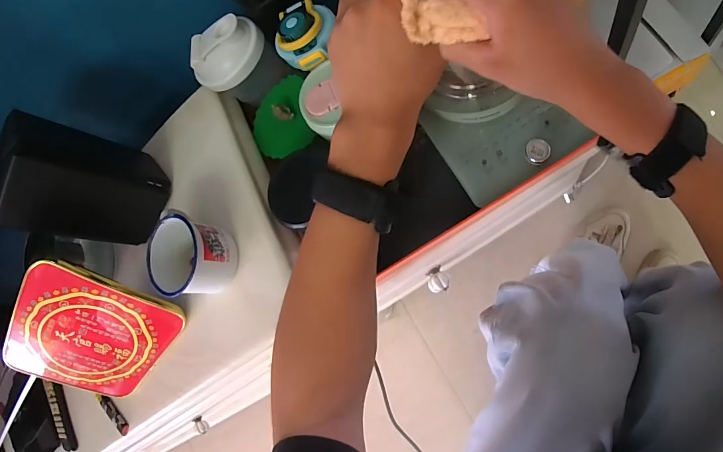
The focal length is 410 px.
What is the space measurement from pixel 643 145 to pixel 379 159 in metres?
0.167

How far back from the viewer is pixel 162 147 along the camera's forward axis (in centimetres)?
48.4

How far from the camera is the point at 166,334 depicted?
42.0 centimetres

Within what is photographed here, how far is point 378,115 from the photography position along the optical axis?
26.1 centimetres

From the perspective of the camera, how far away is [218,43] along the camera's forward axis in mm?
396

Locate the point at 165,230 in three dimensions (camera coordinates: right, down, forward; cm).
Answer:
(-19.1, 0.1, 36.4)

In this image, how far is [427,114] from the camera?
18.85 inches

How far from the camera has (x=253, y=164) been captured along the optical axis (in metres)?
0.444

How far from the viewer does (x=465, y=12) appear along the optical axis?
21.9cm

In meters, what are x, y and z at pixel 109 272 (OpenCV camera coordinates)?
(-0.356, 0.055, 0.490)

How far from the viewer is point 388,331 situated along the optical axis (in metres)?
0.826

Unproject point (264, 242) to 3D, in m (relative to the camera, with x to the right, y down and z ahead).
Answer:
(-0.096, 0.015, 0.399)

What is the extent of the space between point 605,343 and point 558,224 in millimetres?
540

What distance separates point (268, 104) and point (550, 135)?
33.0cm

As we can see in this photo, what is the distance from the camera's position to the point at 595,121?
21.3 cm
